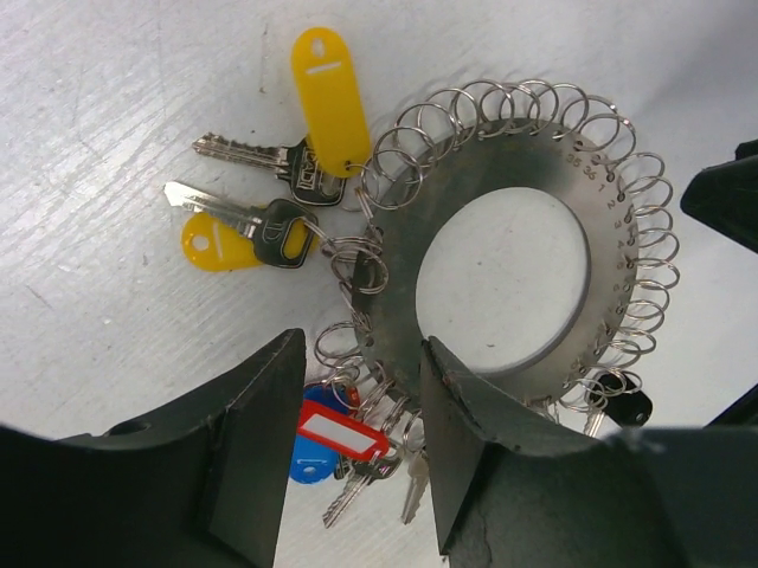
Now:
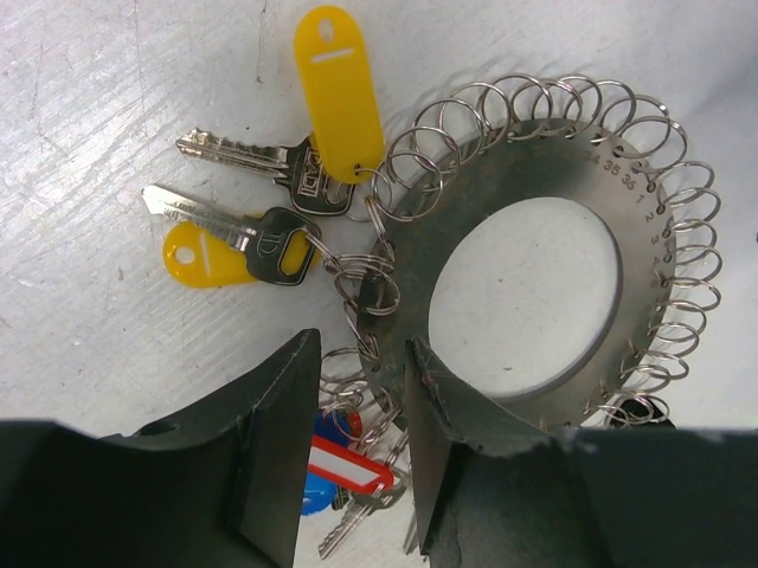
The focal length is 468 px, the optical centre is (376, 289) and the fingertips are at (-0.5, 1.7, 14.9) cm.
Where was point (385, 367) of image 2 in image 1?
[378, 342]
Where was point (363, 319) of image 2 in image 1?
[357, 298]
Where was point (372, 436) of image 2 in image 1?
[367, 404]
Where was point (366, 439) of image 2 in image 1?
[362, 407]
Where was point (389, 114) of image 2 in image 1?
[374, 117]
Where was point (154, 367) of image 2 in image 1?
[173, 343]
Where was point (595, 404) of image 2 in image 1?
[573, 378]
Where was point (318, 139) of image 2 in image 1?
[313, 139]
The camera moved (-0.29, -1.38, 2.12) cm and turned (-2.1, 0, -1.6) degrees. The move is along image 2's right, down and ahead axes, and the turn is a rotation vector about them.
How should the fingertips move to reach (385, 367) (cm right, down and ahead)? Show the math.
Same point in image 1: (378, 342)
Lens distortion: small
With the camera's turn undone = (378, 342) rotated by (2.1, 0, 1.6) degrees = (377, 325)
Shift in y = 325 - 367 = -42 px
Pixels from centre = 325 - 289 = 36 px
Depth = (focal length · move down - pixels from centre · move ahead) / shift = (468 · (-1.38) - 36 · 2.12) / (-42) = (-645.84 - 76.32) / (-42) = -722.16 / (-42) = 17.2 cm
Right of the camera = (x - centre x) · depth / focal length = (385 - 376) · 17.2 / 468 = 0.3 cm
Down from the camera = (y - centre y) · depth / focal length = (367 - 289) · 17.2 / 468 = 2.9 cm
Offset = (right, down, depth) - fingertips = (0.3, 2.9, 17.2) - (-0.5, 1.7, 14.9) = (0.8, 1.2, 2.3) cm
Between the fingers? no
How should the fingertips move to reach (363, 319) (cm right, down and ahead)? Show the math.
Same point in image 1: (357, 298)
Lens distortion: small
With the camera's turn undone = (357, 298) rotated by (2.1, 0, 1.6) degrees = (357, 280)
Shift in y = 280 - 319 = -39 px
Pixels from centre = 280 - 289 = -9 px
Depth = (focal length · move down - pixels from centre · move ahead) / shift = (468 · (-1.38) - (-9) · 2.12) / (-39) = (-645.84 - (-19.08)) / (-39) = -626.76 / (-39) = 16.1 cm
Right of the camera = (x - centre x) · depth / focal length = (363 - 376) · 16.1 / 468 = -0.4 cm
Down from the camera = (y - centre y) · depth / focal length = (319 - 289) · 16.1 / 468 = 1.0 cm
Offset = (right, down, depth) - fingertips = (-0.4, 1.0, 16.1) - (-0.5, 1.7, 14.9) = (0.1, -0.7, 1.2) cm
Between the fingers? maybe
